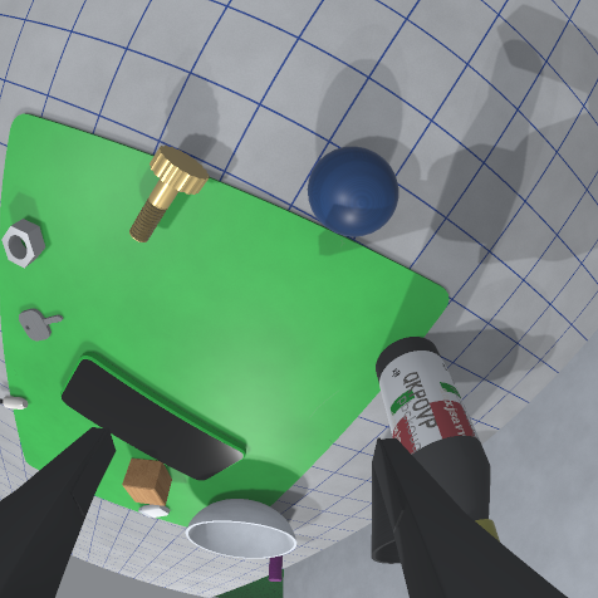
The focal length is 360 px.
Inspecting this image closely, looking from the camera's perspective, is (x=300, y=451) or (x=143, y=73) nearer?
(x=143, y=73)

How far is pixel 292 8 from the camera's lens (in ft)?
0.432

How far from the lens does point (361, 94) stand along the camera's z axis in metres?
0.155

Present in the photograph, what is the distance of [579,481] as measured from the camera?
1.076ft

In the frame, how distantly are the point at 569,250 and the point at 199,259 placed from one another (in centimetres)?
24.7

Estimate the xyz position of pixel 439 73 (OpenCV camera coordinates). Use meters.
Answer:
(0.073, -0.115, 0.148)

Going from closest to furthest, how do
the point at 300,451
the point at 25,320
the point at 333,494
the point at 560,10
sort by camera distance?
the point at 560,10
the point at 25,320
the point at 300,451
the point at 333,494

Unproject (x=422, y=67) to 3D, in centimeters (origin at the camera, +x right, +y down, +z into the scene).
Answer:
(6.4, -11.7, 14.7)

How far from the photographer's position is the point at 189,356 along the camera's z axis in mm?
232

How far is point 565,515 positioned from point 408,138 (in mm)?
502

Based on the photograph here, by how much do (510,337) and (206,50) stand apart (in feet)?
0.883

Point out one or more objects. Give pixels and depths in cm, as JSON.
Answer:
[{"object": "bolt", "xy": [176, 176], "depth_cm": 14.5}, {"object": "block", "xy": [147, 481], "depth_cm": 27.7}, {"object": "bottle", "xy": [435, 424], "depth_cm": 16.4}, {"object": "phone", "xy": [147, 420], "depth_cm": 25.6}, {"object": "bowl", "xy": [240, 533], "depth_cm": 35.6}, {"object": "nut", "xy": [18, 246], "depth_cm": 18.1}]

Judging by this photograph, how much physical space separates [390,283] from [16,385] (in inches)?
13.14

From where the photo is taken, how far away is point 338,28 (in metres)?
0.137

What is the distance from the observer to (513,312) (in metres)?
0.222

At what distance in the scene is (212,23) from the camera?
134 mm

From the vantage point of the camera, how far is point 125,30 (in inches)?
5.15

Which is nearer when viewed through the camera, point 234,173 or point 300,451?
point 234,173
